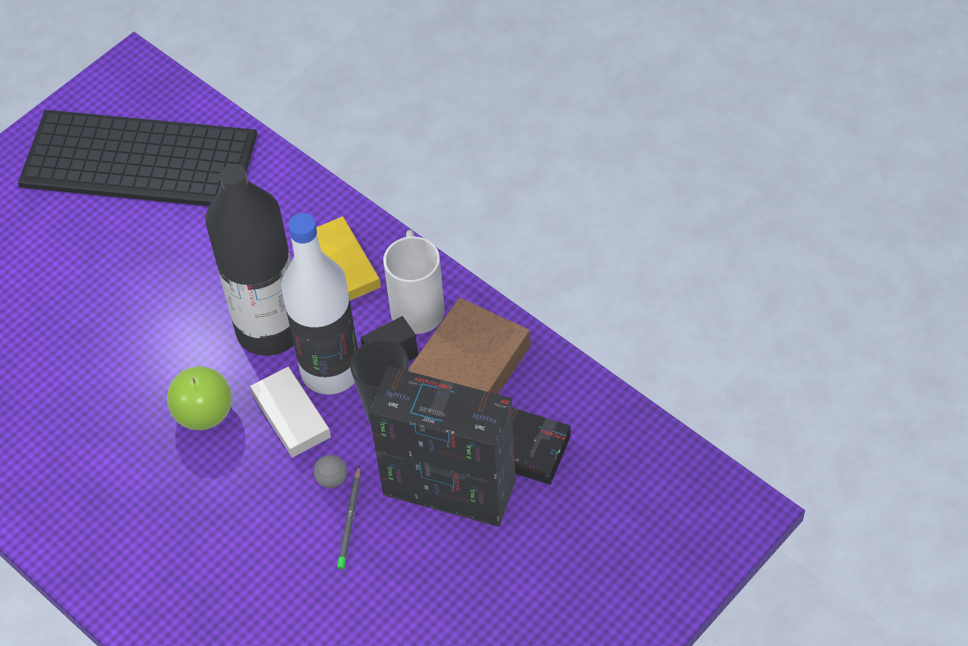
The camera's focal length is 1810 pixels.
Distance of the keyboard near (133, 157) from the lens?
8.0ft.
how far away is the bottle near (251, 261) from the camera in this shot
6.9ft.
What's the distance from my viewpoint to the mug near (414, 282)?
7.2ft.
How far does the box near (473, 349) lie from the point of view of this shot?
7.3ft.
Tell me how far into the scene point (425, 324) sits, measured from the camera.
7.5ft.
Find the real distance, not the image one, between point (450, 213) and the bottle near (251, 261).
3.5ft.
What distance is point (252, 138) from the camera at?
8.1ft.
